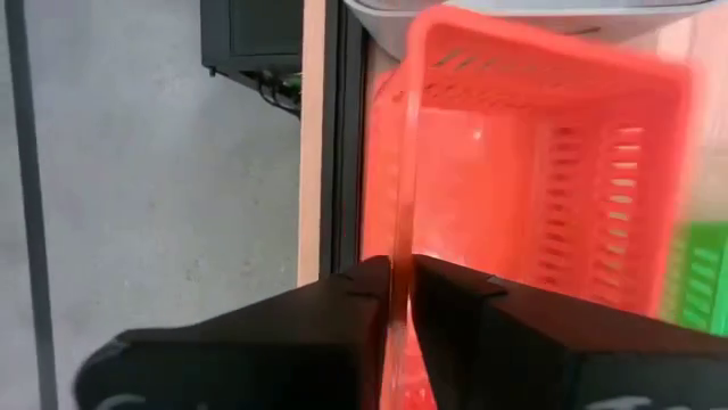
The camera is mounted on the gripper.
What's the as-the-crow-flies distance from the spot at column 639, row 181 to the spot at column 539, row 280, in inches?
2.6

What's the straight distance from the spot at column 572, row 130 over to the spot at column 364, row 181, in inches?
3.9

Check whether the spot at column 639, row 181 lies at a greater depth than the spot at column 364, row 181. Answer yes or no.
no

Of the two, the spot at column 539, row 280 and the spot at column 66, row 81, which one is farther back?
spot at column 66, row 81

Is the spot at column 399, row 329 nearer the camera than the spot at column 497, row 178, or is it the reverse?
spot at column 399, row 329

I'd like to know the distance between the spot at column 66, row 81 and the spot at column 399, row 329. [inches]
55.3

